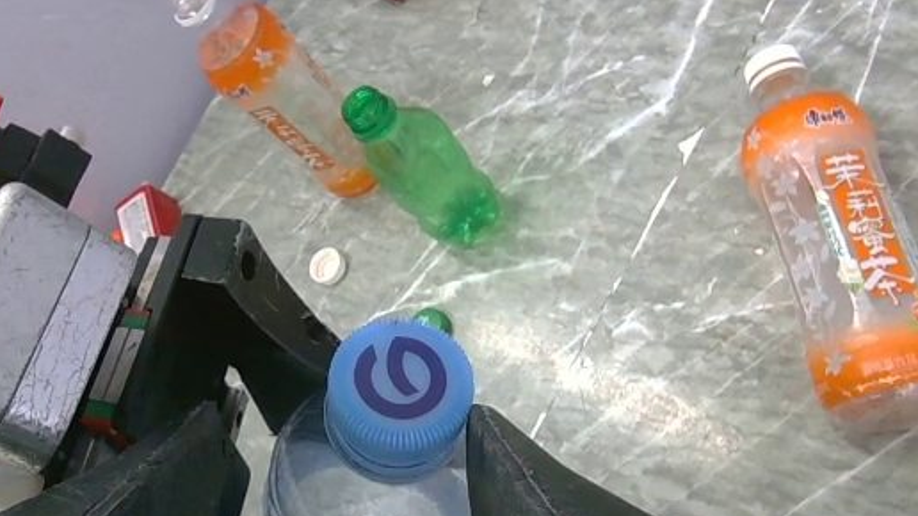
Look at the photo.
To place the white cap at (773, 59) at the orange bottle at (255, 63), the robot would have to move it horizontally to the left in the image.
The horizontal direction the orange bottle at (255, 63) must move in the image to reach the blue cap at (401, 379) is right.
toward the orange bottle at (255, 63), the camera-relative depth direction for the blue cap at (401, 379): farther
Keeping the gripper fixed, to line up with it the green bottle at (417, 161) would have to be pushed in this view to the left.
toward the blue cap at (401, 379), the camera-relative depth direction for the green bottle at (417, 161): closer
